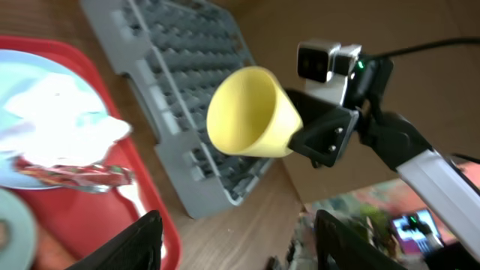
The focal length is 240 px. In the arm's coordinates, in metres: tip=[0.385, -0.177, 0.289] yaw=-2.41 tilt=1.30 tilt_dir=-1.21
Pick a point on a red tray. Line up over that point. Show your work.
Red tray: pixel (84, 217)
Where the gripper would land: below the image
Error right in the image ≈ 0.054 m
Error up in the image ≈ 0.078 m
Image right, in the arm's axes = (cos(yaw), sin(yaw)) = (cos(-2.41), sin(-2.41)) = (-0.744, -0.668)
Image up, in the arm's axes = (-sin(yaw), cos(yaw)) = (0.668, -0.744)
Move = error right · image right + error up · image up = 0.054 · (-0.744, -0.668) + 0.078 · (0.668, -0.744) = (0.012, -0.094) m
Goal = tip + move = (0.385, -0.177) + (0.012, -0.094) = (0.397, -0.271) m
Distance to move = √(0.012² + (-0.094)²) = 0.095 m
Lined up to begin with (within 0.02 m)? 0.095 ≥ 0.02, so no
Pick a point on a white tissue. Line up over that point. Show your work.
White tissue: pixel (52, 142)
Where the gripper would land: below the image
Error right in the image ≈ -0.027 m
Error up in the image ≈ 0.137 m
Image right, in the arm's axes = (cos(yaw), sin(yaw)) = (cos(-2.41), sin(-2.41)) = (-0.744, -0.668)
Image up, in the arm's axes = (-sin(yaw), cos(yaw)) = (0.668, -0.744)
Move = error right · image right + error up · image up = -0.027 · (-0.744, -0.668) + 0.137 · (0.668, -0.744) = (0.112, -0.084) m
Goal = tip + move = (0.385, -0.177) + (0.112, -0.084) = (0.497, -0.261) m
Distance to move = √(0.112² + (-0.084)²) = 0.140 m
Lined up to begin with (within 0.02 m)? 0.140 ≥ 0.02, so no
